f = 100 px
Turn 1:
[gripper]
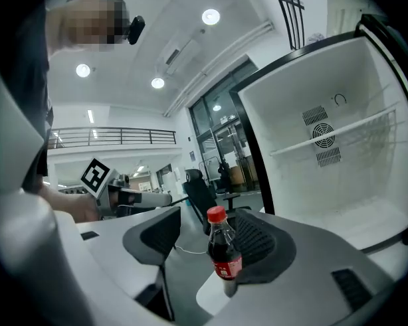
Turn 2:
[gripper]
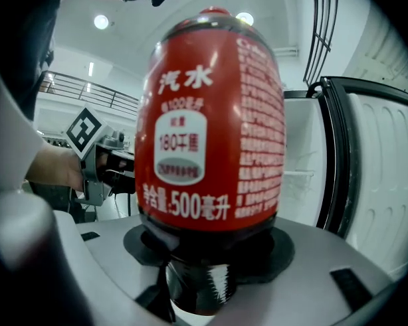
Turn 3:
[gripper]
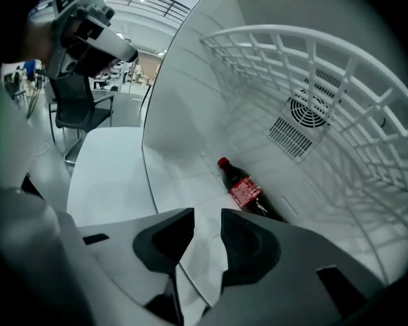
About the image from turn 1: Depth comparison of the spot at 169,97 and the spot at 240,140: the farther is the spot at 169,97.
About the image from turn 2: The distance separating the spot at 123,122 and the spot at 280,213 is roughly 4.88 metres.
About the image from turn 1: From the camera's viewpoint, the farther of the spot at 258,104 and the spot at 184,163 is the spot at 184,163.
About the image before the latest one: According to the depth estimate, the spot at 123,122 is 3.21 metres from the camera.
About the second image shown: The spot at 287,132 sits 0.29 metres from the camera.
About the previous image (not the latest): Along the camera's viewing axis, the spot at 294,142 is 0.27 metres out.
